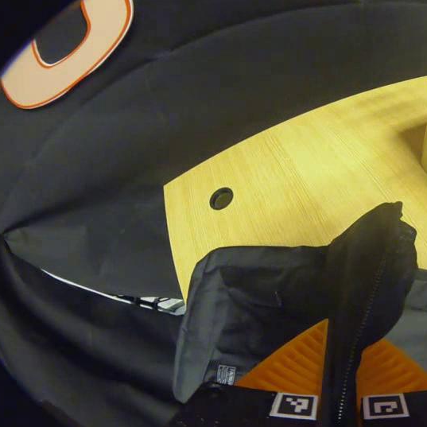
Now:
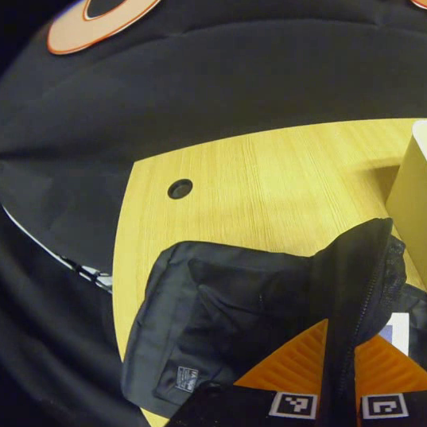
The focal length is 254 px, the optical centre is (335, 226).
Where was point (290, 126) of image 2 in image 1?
[305, 112]
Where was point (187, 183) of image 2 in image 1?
[226, 191]
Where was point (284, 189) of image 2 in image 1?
[323, 173]
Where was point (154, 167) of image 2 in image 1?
[186, 185]
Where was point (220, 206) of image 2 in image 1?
[267, 204]
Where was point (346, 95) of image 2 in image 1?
[349, 72]
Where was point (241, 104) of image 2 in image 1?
[253, 103]
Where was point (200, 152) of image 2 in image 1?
[227, 158]
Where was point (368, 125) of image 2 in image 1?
[378, 94]
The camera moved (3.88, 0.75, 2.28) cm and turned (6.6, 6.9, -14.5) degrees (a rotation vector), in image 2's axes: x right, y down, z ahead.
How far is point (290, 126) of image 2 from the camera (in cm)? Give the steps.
In image 1: (305, 112)
Lens distortion: too large to triangulate
Depth by eye ≈ 54.2 cm
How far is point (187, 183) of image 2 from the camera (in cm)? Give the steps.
In image 1: (226, 191)
Lens distortion: too large to triangulate
Depth by eye ≈ 45.0 cm
